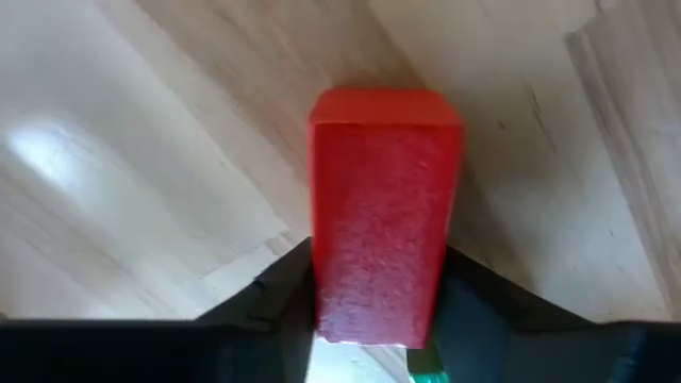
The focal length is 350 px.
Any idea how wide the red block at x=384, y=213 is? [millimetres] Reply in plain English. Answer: A gripper closing on the red block at x=384, y=213 needs an opening of about 30 mm.
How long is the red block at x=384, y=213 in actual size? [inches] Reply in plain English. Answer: The physical length of the red block at x=384, y=213 comes to roughly 2.7 in.
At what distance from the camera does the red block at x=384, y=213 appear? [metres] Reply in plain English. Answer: The z-distance from the camera to the red block at x=384, y=213 is 0.075 m.
